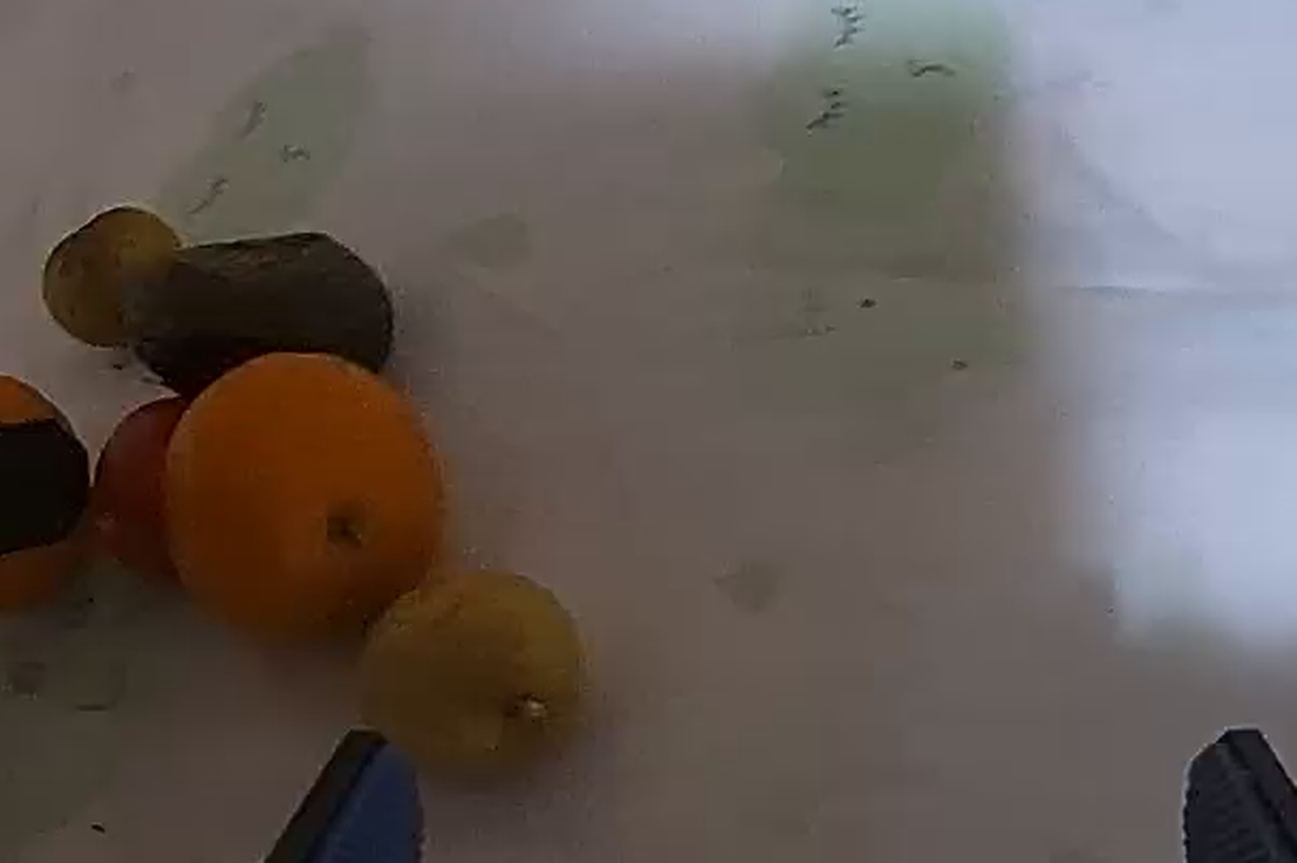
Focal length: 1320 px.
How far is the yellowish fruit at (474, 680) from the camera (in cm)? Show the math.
Physical size ≈ 2.5 cm
Edges: (474, 571), (474, 772)
Size in the image = 772 - 571 = 201 px
Depth = focal length * physical size / size in the image = 1320 * 2.5 / 201 = 16.4 cm
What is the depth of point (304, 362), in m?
0.170
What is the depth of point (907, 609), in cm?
16.9
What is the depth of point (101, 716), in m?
0.178
